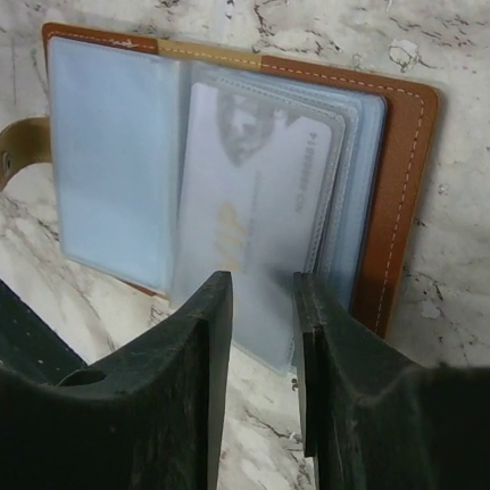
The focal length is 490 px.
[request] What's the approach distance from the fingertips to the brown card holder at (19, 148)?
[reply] 7.3 centimeters
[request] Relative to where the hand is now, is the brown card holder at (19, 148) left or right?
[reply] left
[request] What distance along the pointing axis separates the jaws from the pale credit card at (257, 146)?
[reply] 3.5 centimeters
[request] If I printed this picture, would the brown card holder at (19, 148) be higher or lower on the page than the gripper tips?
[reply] higher
